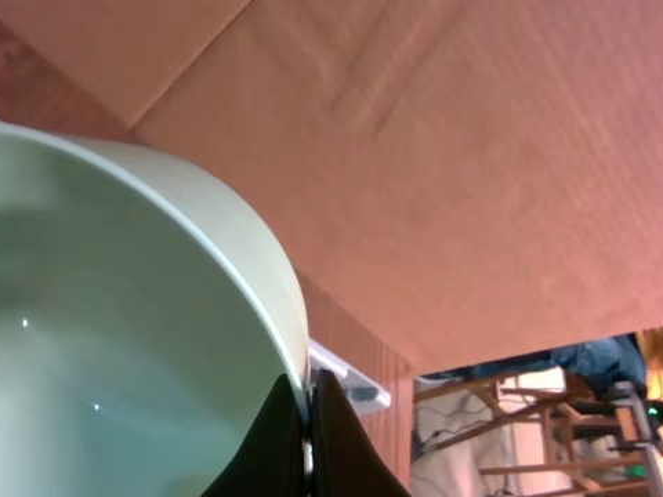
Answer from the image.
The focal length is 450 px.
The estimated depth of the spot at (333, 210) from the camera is 35.3 centimeters.
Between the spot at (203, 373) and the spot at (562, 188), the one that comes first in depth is the spot at (203, 373).
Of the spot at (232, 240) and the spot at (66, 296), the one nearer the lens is the spot at (232, 240).
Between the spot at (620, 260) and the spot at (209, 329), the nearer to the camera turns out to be the spot at (209, 329).
